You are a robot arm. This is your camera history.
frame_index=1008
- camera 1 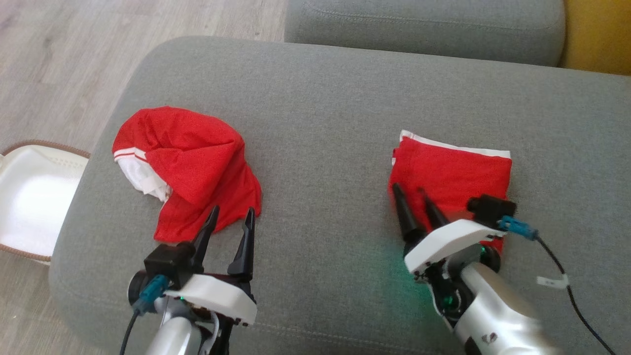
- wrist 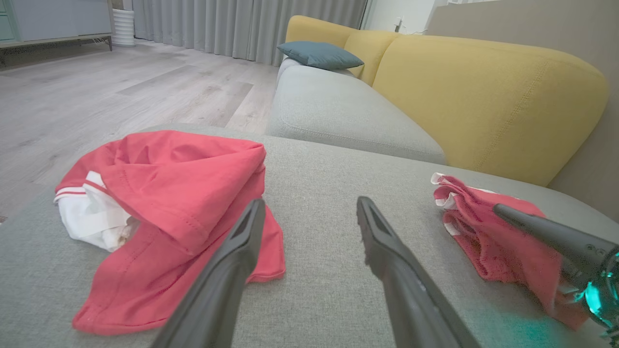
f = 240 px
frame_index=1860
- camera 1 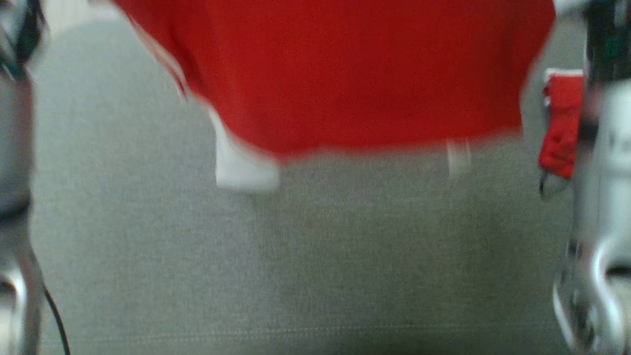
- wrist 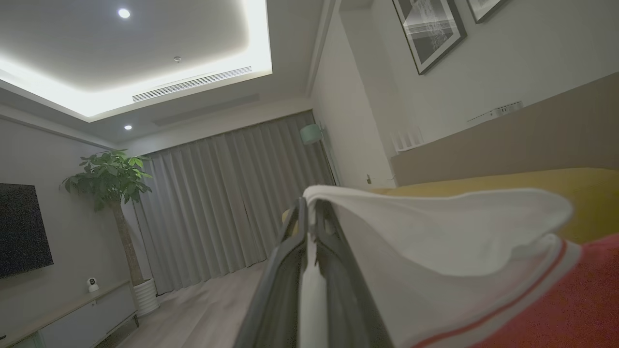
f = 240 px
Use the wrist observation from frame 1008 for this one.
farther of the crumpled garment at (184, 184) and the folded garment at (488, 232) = the folded garment
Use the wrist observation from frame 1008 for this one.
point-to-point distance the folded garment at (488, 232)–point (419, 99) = 0.912 meters
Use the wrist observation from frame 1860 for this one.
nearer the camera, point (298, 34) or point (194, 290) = point (298, 34)
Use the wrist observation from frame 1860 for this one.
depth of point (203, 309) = 2.301 meters
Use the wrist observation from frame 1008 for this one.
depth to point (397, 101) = 1.202 meters
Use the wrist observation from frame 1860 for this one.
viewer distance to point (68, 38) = 1.662 meters
